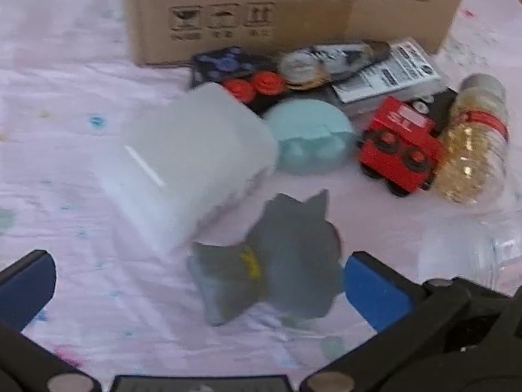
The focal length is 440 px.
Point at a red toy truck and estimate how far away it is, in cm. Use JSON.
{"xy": [399, 149], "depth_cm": 24.1}
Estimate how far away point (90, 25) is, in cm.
34.0
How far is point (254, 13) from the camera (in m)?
0.28
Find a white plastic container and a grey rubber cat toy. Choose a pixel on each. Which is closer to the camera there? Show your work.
White plastic container: pixel (187, 159), depth ≈ 21.8 cm
Grey rubber cat toy: pixel (286, 264), depth ≈ 18.6 cm
Depths: 18.6 < 21.8
Answer: grey rubber cat toy
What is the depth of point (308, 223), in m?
0.20
